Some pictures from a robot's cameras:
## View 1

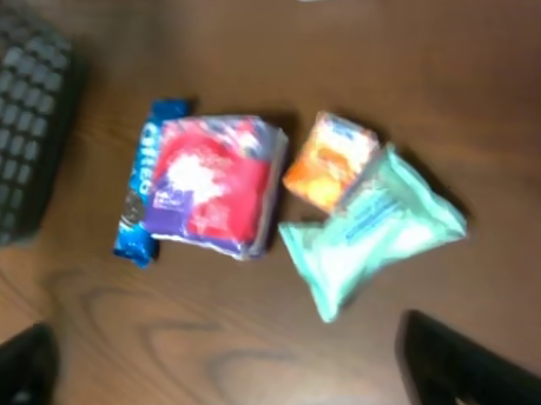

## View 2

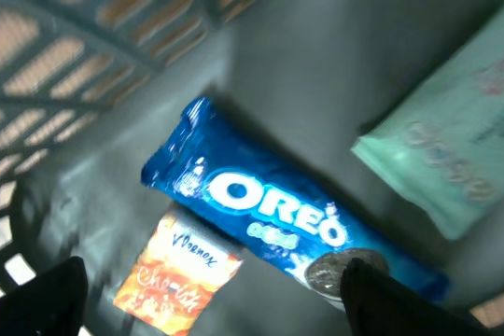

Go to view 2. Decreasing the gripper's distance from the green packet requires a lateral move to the right.
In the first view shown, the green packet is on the right.
